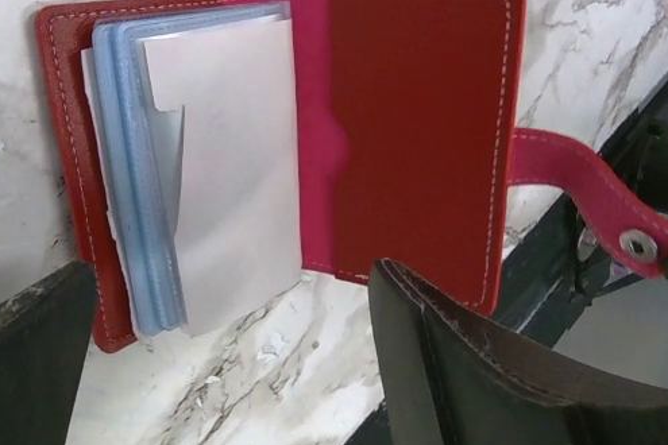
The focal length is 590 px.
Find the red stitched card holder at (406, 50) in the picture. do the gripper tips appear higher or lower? lower
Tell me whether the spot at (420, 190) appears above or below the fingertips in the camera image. above
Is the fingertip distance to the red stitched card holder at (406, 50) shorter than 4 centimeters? no
